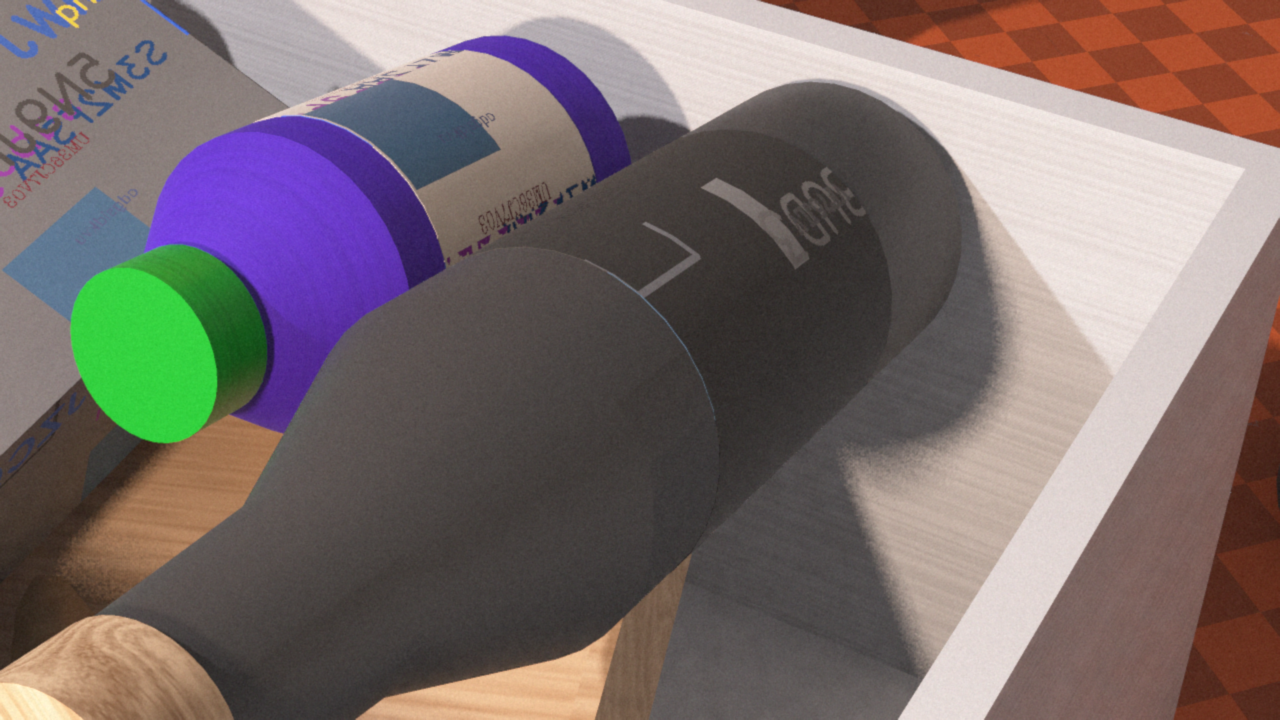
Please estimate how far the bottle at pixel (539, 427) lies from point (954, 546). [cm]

20.9

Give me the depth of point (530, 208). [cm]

37.8

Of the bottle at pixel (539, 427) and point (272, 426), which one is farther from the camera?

point (272, 426)

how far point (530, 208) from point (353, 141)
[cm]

4.0

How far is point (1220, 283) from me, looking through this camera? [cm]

34.9

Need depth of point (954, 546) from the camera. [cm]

46.9

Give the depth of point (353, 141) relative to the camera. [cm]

35.2

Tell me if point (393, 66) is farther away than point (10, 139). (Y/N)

Y

